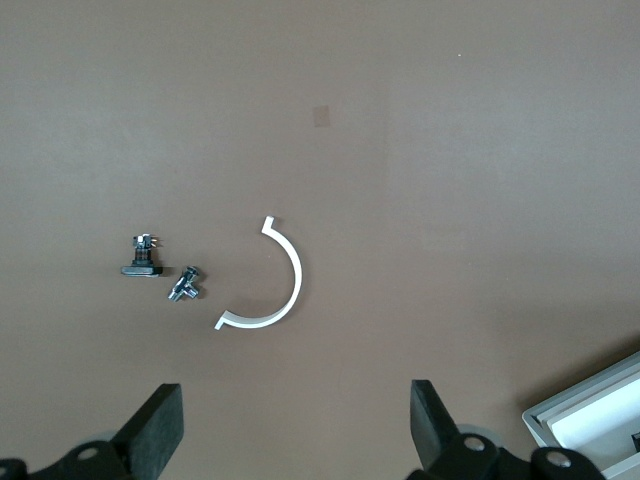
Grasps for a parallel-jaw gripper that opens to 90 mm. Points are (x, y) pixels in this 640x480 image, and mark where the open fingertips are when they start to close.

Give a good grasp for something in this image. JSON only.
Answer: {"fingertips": [[143, 278], [145, 232]]}

